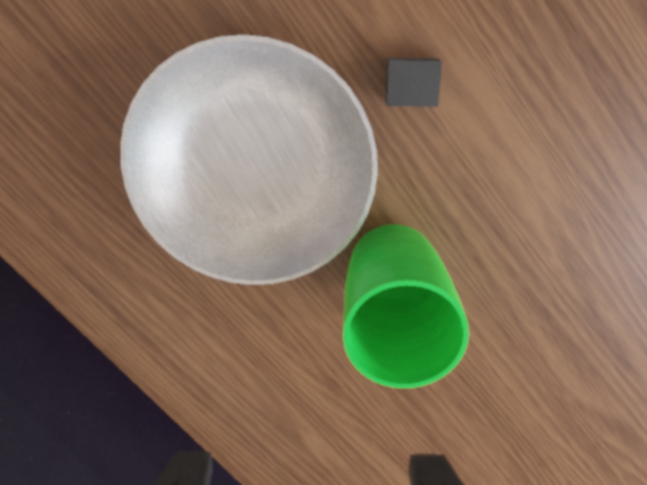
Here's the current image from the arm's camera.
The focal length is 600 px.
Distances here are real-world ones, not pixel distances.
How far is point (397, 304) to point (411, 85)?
About 6.6 in.

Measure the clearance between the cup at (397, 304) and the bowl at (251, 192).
About 0.4 in.

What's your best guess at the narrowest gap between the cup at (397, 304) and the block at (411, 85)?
About 3.5 in.

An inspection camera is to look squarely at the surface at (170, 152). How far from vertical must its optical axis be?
About 35°.

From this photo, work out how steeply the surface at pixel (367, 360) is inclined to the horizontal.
About 89°.

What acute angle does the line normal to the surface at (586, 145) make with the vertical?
About 0°.

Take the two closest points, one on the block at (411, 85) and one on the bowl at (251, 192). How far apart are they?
About 0.8 in.

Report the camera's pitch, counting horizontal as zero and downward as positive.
About 67°.

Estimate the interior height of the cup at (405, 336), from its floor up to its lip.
About 3.9 in.

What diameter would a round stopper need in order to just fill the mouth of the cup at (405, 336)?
About 2.7 in.

